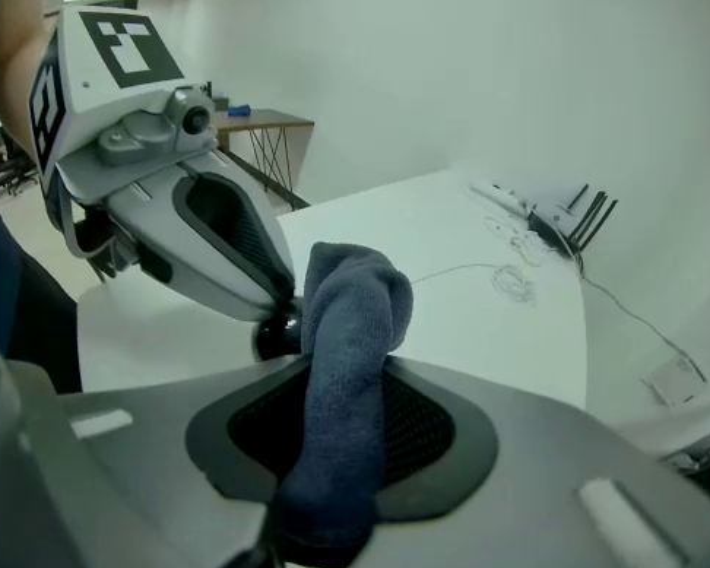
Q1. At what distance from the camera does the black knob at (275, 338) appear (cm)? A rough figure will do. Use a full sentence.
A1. Along the camera's viewing axis, the black knob at (275, 338) is 14 cm out.

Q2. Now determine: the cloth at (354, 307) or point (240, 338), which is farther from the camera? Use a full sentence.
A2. Between the cloth at (354, 307) and point (240, 338), the more distant from the lens is point (240, 338).

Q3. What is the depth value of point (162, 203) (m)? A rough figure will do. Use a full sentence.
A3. Point (162, 203) sits 0.08 m from the camera.

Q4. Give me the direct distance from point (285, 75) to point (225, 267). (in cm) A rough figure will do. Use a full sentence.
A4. In the real scene, point (285, 75) and point (225, 267) are separated by 175 cm, point to point.

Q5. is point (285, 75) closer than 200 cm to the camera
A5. Yep.

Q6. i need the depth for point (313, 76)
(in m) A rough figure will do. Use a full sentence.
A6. From the lens, point (313, 76) is about 0.96 m away.

